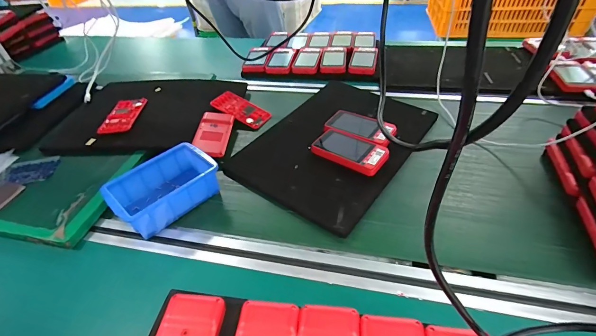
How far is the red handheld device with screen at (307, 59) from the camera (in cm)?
79.7
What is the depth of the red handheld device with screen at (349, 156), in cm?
52.3
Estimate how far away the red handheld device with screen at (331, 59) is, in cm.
79.2
